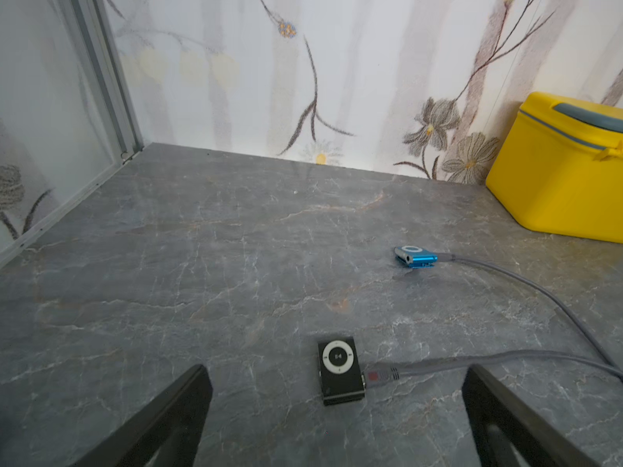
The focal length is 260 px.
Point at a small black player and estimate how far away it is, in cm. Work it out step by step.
Pixel: (341, 376)
Opposite edges: (319, 374), (359, 367)
Apparent size = √((359 - 319)² + (374 - 367)²) = 41 px
Actual size ≈ 2.8 cm
Depth = focal length · actual size / apparent size = 260 · 2.8 / 41 = 17.8 cm
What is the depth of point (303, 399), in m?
0.178
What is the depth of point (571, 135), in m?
0.329
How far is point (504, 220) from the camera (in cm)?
40.5
